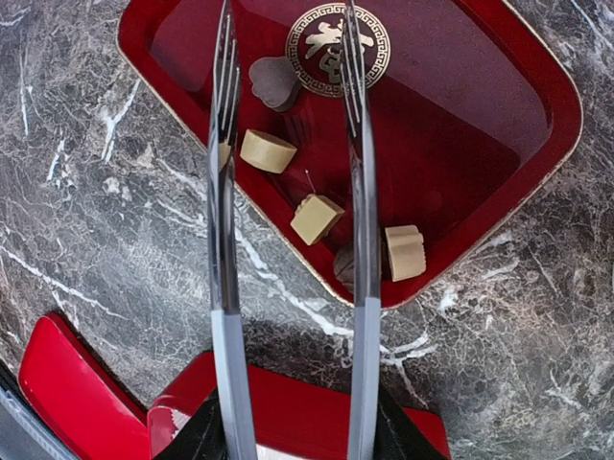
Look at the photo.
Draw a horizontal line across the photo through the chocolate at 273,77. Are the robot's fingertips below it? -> Yes
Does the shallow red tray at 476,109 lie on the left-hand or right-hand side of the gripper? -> right
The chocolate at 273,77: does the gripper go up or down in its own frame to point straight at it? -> up
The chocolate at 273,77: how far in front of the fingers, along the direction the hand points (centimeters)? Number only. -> 10.2
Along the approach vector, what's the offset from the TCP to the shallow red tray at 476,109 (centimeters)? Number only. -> 9.5
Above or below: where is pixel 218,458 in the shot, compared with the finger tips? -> Below
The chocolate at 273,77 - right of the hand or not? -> No
